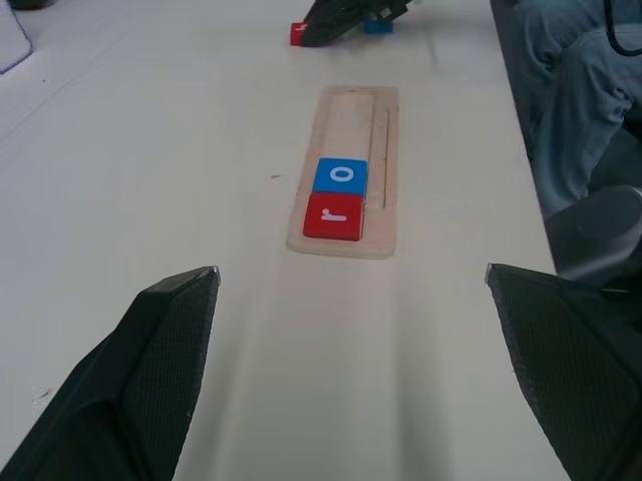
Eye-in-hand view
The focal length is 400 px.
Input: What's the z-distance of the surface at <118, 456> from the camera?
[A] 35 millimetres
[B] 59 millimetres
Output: B
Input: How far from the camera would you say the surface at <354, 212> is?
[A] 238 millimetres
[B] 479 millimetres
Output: A
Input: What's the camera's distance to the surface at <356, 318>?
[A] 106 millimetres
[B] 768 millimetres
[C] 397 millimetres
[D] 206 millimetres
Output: D
